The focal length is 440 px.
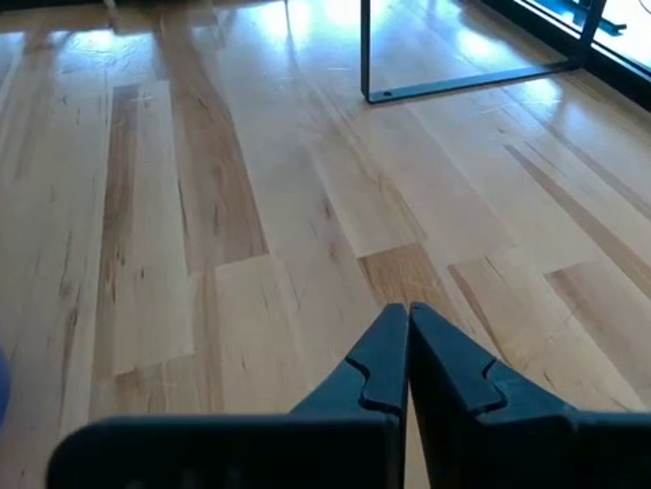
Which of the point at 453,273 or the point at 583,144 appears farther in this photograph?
the point at 583,144

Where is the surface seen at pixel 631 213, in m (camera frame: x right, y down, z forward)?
(0.187, -0.019, 0.252)

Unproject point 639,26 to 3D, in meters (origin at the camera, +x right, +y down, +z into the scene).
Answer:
(1.856, -1.291, 2.422)

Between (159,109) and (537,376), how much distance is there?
329mm

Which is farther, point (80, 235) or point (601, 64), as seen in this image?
point (601, 64)

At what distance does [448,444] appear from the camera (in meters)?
0.07

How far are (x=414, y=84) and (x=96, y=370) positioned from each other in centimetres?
31.1

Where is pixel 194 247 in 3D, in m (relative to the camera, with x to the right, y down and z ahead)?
(-0.072, 0.002, 0.254)

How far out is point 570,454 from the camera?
3.5 centimetres

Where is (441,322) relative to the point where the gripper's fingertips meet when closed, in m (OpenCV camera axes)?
(0.003, -0.003, -0.016)

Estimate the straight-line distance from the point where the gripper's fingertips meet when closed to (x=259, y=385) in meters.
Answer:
0.11

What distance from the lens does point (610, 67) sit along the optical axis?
35.8cm

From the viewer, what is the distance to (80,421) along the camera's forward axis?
189mm

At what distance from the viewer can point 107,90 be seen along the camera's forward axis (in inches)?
15.18

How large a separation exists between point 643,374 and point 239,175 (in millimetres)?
251

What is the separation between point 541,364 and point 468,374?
147 millimetres

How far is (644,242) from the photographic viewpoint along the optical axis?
0.23 metres

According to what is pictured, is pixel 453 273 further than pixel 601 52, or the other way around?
pixel 601 52

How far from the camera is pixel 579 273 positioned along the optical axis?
0.734 ft

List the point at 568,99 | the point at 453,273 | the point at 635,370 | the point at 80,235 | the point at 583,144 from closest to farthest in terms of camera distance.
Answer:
the point at 635,370, the point at 453,273, the point at 80,235, the point at 583,144, the point at 568,99

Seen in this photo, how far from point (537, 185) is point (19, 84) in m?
0.43

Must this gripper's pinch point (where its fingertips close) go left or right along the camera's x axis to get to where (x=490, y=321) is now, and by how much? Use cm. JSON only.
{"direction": "right", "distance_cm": 5.9}

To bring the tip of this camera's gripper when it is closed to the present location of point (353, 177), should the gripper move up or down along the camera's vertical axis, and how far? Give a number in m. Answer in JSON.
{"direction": "up", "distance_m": 0.063}

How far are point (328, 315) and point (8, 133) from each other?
28.9cm

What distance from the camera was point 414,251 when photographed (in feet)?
0.79

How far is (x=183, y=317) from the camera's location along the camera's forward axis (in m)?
0.22

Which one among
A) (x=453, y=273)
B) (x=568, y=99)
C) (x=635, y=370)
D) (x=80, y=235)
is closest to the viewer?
(x=635, y=370)
